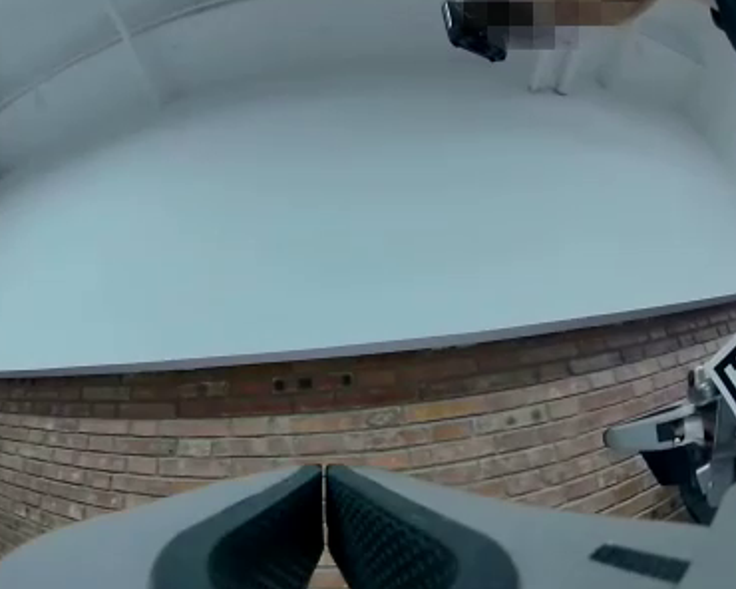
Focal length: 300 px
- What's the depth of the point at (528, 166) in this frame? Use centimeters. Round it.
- 107 centimeters
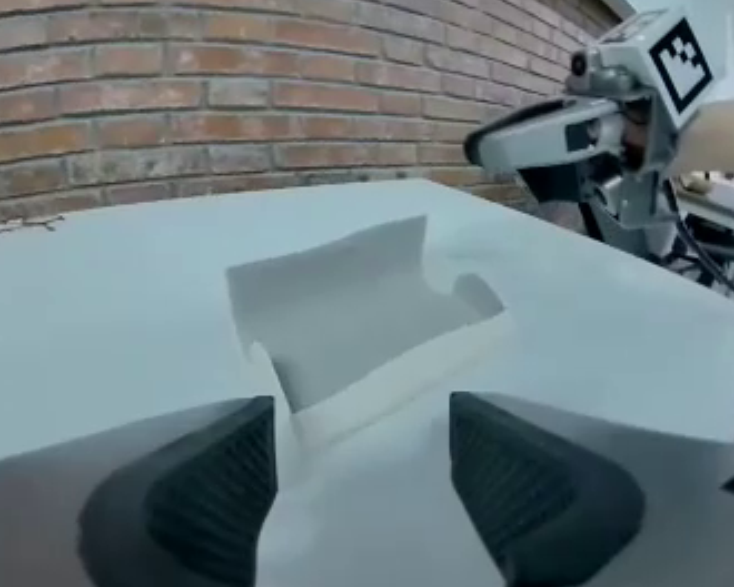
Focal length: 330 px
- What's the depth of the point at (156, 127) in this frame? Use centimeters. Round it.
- 46 centimeters
